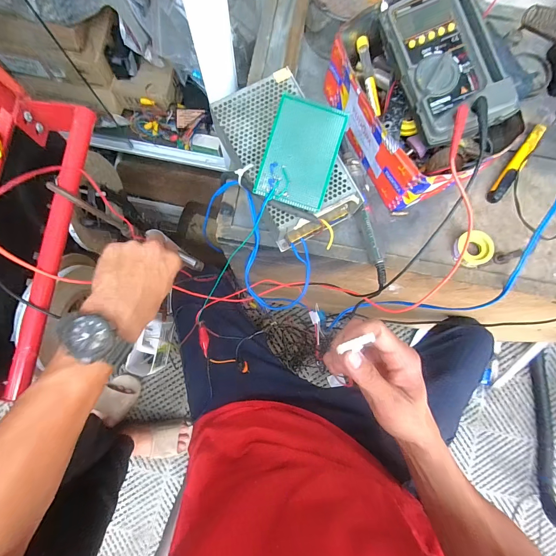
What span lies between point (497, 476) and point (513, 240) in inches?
41.05

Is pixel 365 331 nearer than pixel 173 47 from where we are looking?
Yes

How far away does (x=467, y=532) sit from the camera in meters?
0.30

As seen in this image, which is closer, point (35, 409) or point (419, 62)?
point (35, 409)

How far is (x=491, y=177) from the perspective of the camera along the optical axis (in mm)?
456

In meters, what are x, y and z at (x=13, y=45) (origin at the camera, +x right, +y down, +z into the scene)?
(-0.572, -0.496, 0.683)

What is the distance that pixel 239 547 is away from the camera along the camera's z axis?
27.3 centimetres

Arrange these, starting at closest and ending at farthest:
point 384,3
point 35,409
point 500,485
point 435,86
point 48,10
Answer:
1. point 35,409
2. point 435,86
3. point 384,3
4. point 48,10
5. point 500,485

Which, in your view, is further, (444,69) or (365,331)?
(444,69)

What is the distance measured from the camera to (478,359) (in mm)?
625

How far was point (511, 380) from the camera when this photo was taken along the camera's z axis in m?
1.08

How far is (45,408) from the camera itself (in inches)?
10.11

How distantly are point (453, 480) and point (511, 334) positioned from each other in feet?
3.08

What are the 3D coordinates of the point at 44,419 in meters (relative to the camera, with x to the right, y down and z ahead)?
(-0.207, 0.125, 0.253)

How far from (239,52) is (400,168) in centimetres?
44.4

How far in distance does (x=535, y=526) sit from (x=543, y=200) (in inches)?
48.70

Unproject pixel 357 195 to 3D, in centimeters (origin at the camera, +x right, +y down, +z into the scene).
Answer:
(9.6, -9.8, 39.0)

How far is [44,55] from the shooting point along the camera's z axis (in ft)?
2.28

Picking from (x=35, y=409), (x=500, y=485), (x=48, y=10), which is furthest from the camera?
(x=500, y=485)

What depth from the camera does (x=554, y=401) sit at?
1.07 meters

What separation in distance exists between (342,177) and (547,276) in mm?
319

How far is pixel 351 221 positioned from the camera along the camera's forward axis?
1.429ft

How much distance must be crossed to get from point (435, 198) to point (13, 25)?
0.91 meters
